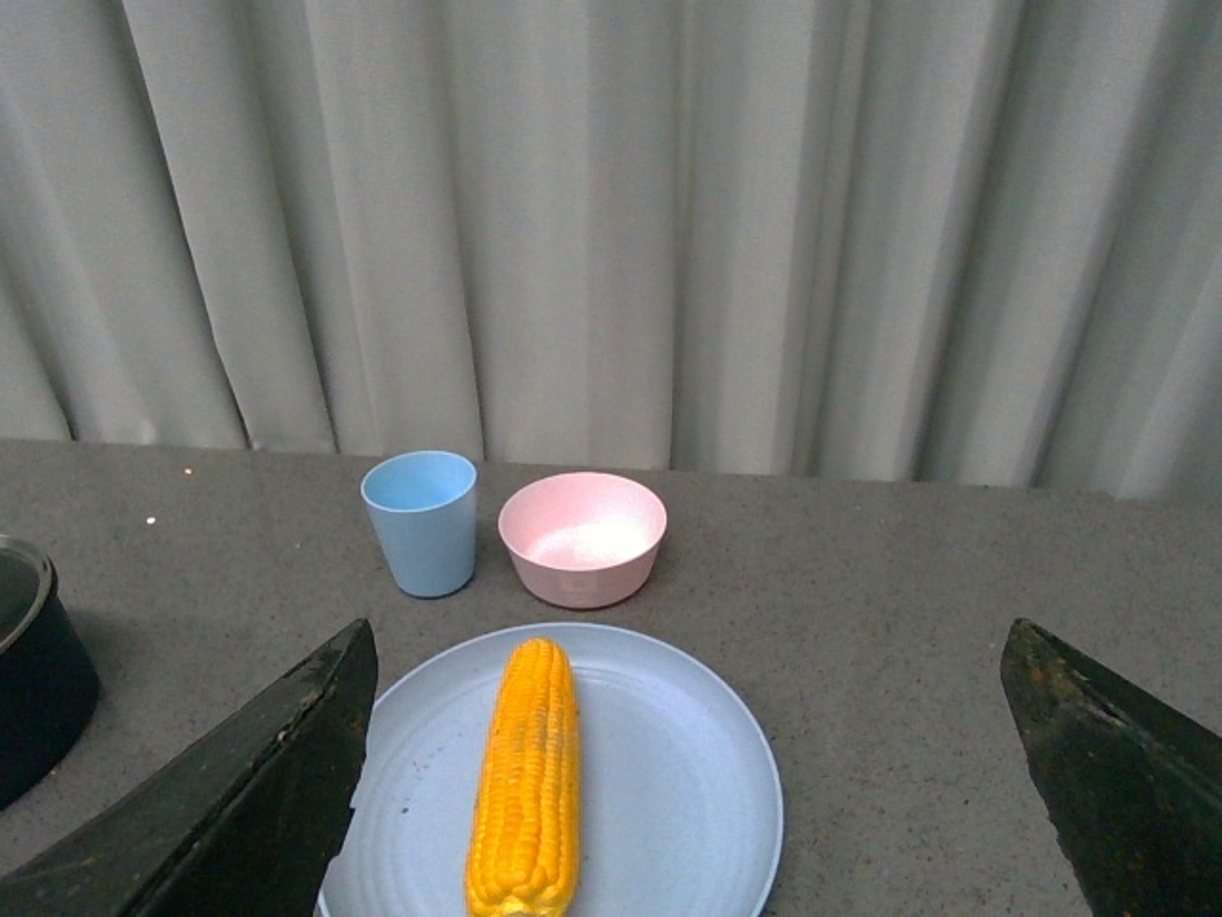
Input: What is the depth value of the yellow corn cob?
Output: 31.3 cm.
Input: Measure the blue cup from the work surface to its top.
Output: 8.2 cm.
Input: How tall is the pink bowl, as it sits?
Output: 4.3 cm.
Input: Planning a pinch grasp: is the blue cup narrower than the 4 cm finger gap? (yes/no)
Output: No.
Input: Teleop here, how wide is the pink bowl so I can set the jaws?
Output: 11.1 cm.
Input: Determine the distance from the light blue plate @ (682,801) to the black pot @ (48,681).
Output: 34.8 cm.
